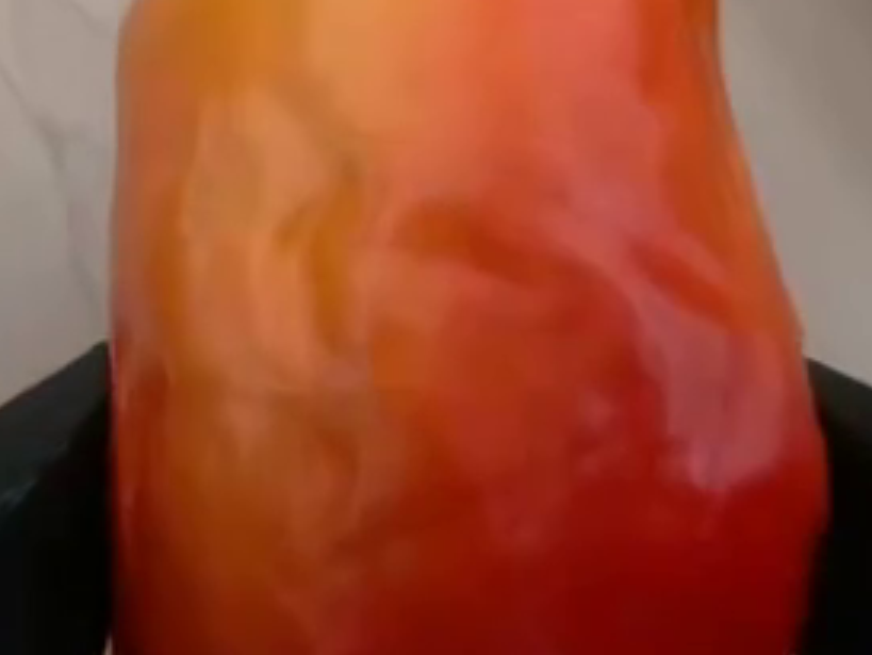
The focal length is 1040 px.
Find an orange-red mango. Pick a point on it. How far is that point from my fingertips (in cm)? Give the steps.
Where the fingertips would meet: at (426, 377), depth ≈ 10.9 cm
Orange-red mango: at (458, 263), depth ≈ 7.1 cm
Ahead = object depth − fingertip depth = 7.1 − 10.9 = -3.8 cm
Right of the fingertips ≈ -0.1 cm
Down from the fingertips ≈ -1.4 cm
Straight-line distance = √(ahead² + right² + down²) = √((-3.8)² + (-0.1)² + (-1.4)²) = 4.1 cm
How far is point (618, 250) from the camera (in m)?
0.072
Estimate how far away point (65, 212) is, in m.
0.132
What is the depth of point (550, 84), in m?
0.074
